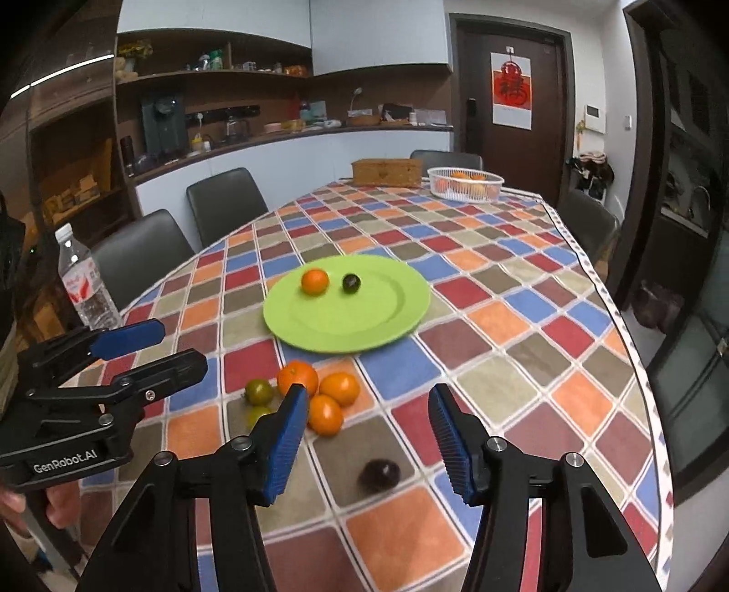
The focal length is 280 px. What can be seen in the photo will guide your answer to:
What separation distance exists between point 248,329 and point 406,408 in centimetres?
23.1

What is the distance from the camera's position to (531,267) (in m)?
0.452

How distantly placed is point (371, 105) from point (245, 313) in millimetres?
2241

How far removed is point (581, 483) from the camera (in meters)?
0.052

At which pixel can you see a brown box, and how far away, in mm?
(387, 171), 938 mm

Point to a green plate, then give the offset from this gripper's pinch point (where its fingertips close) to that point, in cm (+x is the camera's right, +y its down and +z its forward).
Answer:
(365,335), offset (-0.5, -1.3, 18.1)

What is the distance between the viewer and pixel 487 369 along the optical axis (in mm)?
278

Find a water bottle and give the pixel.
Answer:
(87, 283)

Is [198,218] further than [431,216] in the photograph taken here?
Yes

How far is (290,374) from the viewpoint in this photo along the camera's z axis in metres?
0.249

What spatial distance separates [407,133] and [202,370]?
2063 millimetres

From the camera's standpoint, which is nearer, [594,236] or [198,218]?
[594,236]

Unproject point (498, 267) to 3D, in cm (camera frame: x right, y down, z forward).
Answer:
(22.6, -8.0, 44.9)

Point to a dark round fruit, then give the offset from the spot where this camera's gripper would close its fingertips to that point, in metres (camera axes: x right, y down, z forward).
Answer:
[351, 283], offset (-0.025, -0.079, 0.259)

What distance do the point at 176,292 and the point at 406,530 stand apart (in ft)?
1.762

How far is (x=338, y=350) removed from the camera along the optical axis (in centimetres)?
28.8

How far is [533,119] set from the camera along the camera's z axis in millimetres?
1582

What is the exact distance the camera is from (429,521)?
16.3cm

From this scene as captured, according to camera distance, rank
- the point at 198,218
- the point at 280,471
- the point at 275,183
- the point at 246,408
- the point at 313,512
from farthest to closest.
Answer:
the point at 275,183 → the point at 198,218 → the point at 246,408 → the point at 313,512 → the point at 280,471

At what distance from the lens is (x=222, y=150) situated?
1034 millimetres

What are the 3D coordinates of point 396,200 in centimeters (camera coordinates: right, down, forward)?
(8.5, -34.5, 80.6)
